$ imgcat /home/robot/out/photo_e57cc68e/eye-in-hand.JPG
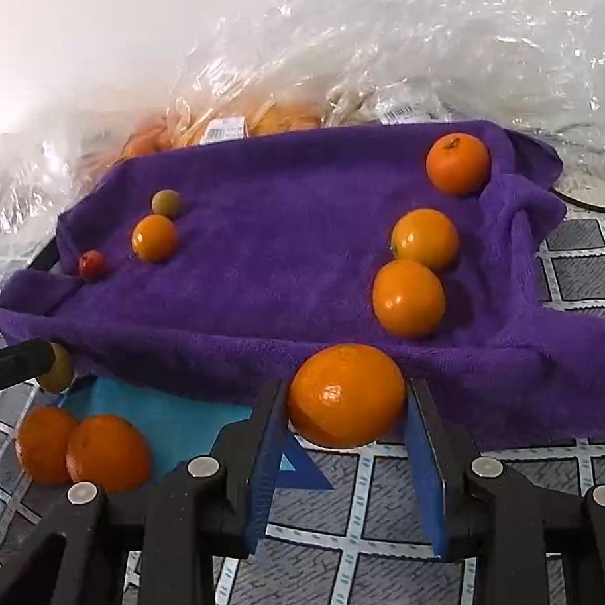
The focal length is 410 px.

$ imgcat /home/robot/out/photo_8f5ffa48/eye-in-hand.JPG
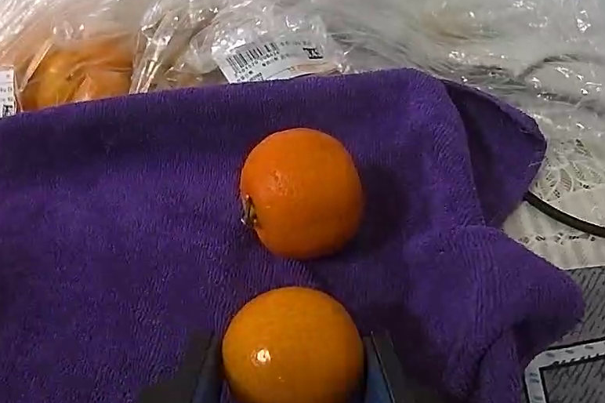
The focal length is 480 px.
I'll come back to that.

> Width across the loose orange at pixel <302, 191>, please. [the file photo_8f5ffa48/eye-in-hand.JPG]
About 3.7 cm
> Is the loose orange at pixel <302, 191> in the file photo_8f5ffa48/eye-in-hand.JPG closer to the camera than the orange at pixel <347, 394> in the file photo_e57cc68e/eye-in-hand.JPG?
No
